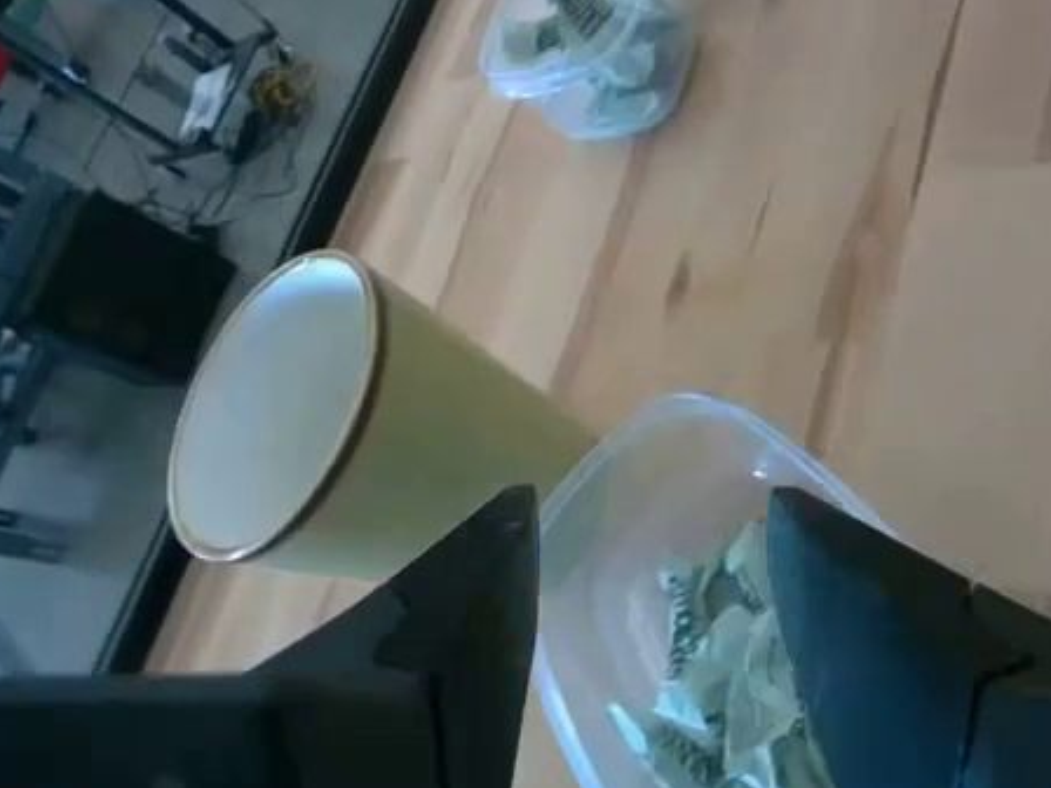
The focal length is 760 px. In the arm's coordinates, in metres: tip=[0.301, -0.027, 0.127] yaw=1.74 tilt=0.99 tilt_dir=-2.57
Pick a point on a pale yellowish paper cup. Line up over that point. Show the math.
Pale yellowish paper cup: pixel (357, 425)
Going straight down, the gripper lands at: (871, 667)
Gap right in the image ≈ -0.089 m
Gap up in the image ≈ 0.049 m
Image right, in the arm's axes = (cos(yaw), sin(yaw)) = (cos(1.74), sin(1.74)) = (-0.168, 0.986)
Image up, in the arm's axes = (-sin(yaw), cos(yaw)) = (-0.986, -0.168)
Move = gap right × image right + gap up × image up = -0.089 × (-0.168, 0.986) + 0.049 × (-0.986, -0.168) = (-0.033, -0.096) m
Goal = tip + move = (0.301, -0.027) + (-0.033, -0.096) = (0.268, -0.123) m
Distance to move = √((-0.033)² + (-0.096)²) = 0.102 m
Already lined up (within 0.02 m)? 0.102 ≥ 0.02, so no
